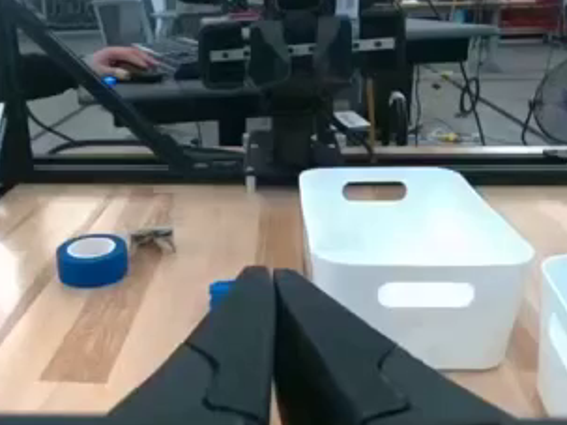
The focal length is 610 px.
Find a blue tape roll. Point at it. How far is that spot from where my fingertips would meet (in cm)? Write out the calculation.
Where the fingertips would meet: at (275, 295), depth ≈ 10.9 cm
Blue tape roll: at (94, 253), depth ≈ 53.5 cm
Ahead = object depth - fingertip depth = 53.5 - 10.9 = 42.6 cm
Right of the fingertips ≈ -11.6 cm
Down from the fingertips ≈ 3.6 cm
Straight-line distance = √(ahead² + right² + down²) = √(42.6² + (-11.6)² + 3.6²) = 44.3 cm
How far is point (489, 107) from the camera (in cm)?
382.9
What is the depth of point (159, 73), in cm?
113.6
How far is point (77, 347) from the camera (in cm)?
43.9
